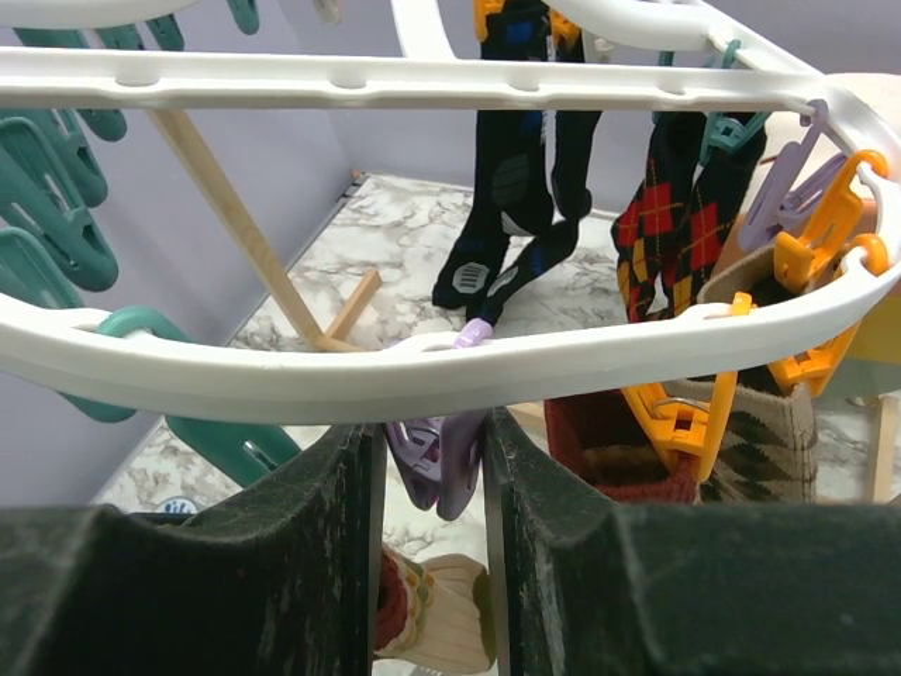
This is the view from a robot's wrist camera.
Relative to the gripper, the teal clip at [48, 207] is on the left.
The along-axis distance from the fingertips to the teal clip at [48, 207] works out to 63 millimeters.
